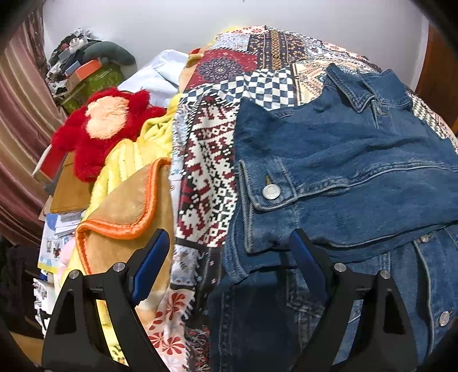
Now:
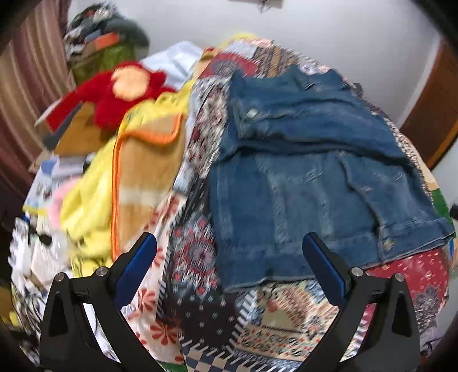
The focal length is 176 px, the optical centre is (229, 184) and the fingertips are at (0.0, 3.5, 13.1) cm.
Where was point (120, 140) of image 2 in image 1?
[81, 235]
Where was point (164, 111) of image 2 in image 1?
[140, 154]
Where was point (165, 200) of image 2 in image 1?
[166, 297]
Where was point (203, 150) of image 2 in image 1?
[204, 211]
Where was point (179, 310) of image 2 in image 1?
out of view
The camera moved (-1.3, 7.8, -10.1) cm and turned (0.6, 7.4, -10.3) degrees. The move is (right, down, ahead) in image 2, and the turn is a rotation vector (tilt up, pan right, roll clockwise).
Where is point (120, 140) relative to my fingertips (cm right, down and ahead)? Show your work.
Match in image 1: (81, 235)
Lens distortion: too large to triangulate
Depth ≈ 19.2 cm
Right of the camera ≈ -14.1 cm
Down from the camera ≈ -5.6 cm
From the fingertips = (right, down, depth) − fingertips = (-14.1, -5.6, 19.2) − (0.0, 3.5, 13.1) = (-14.1, -9.1, 6.1) cm
Is that point where the fingertips would close? no
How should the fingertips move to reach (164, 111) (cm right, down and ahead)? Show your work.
Match in image 1: (140, 154)
Lens distortion: large, but it mostly cancels out here
With the camera's turn undone = (140, 154) rotated by (-0.6, -7.4, 10.3) degrees = (117, 135)
Disparity in x = 117 − 164 = -47 px
Pixels from centre = 117 − 229 = -112 px
Depth = (focal length × move right − pixels from centre × move ahead) ÷ disparity = (176 × (-1.3) − (-112) × (-10.1)) ÷ (-47) = (-228.8 − 1131.2) ÷ (-47) = -1360 ÷ (-47) = 28.9 cm
Right of the camera ≈ -12.0 cm
Down from the camera ≈ -13.4 cm
From the fingertips = (right, down, depth) − fingertips = (-12.0, -13.4, 28.9) − (0.0, 3.5, 13.1) = (-12.0, -16.9, 15.8) cm
Is that point where the fingertips would close? no
